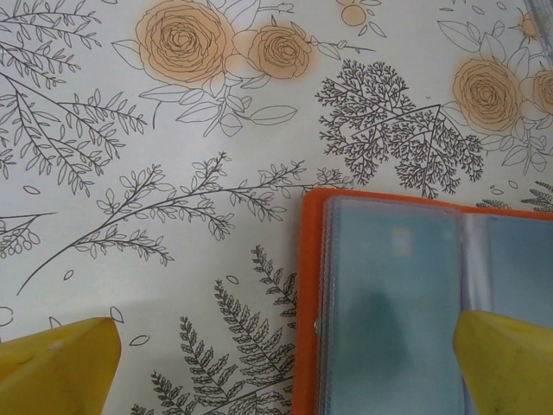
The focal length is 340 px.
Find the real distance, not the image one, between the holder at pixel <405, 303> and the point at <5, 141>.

roughly 0.159 m

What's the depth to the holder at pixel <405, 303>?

roughly 0.125 m

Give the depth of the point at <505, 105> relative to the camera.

roughly 0.169 m

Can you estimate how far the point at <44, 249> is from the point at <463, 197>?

roughly 0.174 m

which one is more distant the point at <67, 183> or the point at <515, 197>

the point at <515, 197>

